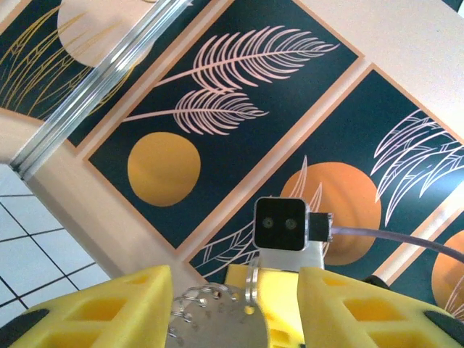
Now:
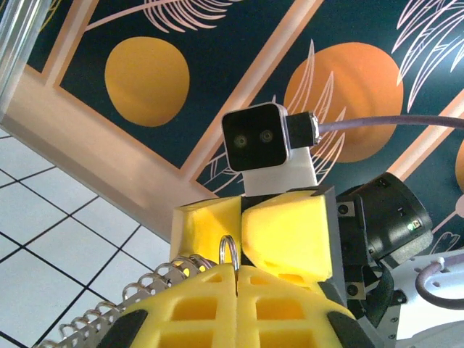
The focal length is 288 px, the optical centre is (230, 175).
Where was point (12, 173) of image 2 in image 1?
[26, 228]
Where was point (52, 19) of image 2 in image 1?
[99, 110]
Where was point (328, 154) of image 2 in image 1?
hidden
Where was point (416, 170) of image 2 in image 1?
[395, 281]
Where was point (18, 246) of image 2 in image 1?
[14, 297]
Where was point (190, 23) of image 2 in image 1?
[208, 129]
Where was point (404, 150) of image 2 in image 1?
[383, 261]
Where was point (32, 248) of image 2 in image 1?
[26, 301]
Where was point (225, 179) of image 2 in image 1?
[216, 265]
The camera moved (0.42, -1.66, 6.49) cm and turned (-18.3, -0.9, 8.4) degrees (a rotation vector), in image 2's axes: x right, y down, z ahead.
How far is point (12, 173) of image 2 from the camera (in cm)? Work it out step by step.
Match in image 1: (26, 228)
Lens distortion: small
Corrected for the turn = (26, 228) rotated by (18.3, 0.9, -8.4) degrees = (40, 164)
Parallax in x = 40 - 12 = 28 px
Pixels from centre = 40 - 230 = -190 px
Depth = (focal length * move right - pixels from centre * move ahead) / parallax = (288 * 0.42 - (-190) * 6.49) / 28 = (120.96 - (-1233.1)) / 28 = 1354.06 / 28 = 48.4 cm
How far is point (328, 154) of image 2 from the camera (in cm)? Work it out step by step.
Match in image 1: hidden, so can't triangulate
Estimated depth: about 59.1 cm
